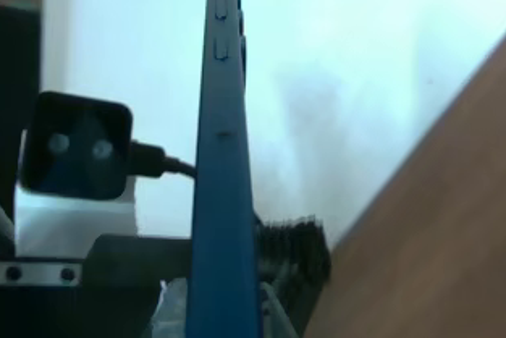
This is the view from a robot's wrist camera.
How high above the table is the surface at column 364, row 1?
0.132 m
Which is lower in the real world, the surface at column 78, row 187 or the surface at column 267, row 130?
the surface at column 267, row 130
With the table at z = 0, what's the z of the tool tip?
0.280 m
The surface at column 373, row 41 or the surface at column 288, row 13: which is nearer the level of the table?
the surface at column 373, row 41
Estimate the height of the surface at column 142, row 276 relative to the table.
0.287 m
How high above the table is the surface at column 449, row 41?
0.041 m
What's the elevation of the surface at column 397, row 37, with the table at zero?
0.088 m
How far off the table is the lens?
0.305 m
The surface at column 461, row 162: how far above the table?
0.000 m
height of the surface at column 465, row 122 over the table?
0.000 m
